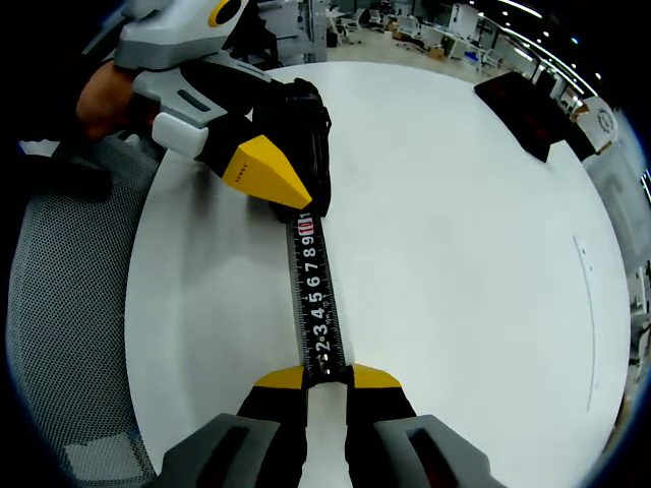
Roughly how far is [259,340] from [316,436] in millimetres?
79

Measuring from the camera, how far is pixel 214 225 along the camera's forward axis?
0.542 ft

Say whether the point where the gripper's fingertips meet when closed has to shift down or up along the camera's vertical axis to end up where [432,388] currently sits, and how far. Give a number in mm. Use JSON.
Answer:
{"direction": "down", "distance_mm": 30}

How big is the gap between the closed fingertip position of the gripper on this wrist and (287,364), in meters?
0.03

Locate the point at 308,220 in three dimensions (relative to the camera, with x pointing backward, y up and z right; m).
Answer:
(-0.143, 0.026, -0.013)

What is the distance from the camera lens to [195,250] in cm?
15.7

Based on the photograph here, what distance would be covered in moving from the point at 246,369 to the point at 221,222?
119 millimetres

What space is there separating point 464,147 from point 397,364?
24.7cm

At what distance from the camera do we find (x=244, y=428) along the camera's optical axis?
0.05 metres

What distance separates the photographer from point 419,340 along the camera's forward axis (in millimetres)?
131

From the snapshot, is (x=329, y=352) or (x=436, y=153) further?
(x=436, y=153)

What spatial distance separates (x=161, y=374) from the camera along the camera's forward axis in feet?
0.39

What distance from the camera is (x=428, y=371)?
123 mm

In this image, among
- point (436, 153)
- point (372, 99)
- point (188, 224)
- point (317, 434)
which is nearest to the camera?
point (317, 434)

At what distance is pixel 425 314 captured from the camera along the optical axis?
0.14m

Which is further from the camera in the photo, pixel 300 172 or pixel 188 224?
pixel 188 224

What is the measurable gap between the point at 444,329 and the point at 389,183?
12.7 cm

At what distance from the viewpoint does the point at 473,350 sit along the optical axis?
12.6cm

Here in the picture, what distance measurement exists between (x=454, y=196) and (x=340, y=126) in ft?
0.46

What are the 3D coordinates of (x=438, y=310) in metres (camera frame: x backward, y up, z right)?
(-0.138, -0.037, 0.080)

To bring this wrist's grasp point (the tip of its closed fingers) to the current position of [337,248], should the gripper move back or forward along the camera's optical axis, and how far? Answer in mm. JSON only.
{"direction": "forward", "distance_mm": 29}

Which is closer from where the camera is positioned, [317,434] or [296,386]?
[296,386]

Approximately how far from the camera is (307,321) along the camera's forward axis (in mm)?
118

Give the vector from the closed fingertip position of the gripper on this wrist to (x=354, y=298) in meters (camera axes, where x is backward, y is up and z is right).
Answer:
(-0.017, 0.035, 0.014)

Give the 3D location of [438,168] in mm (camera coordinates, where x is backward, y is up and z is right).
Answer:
(-182, 91, 111)

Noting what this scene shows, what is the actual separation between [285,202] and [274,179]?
0.02 metres

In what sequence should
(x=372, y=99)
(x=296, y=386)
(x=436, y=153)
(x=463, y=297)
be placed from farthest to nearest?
(x=372, y=99) > (x=436, y=153) > (x=463, y=297) > (x=296, y=386)
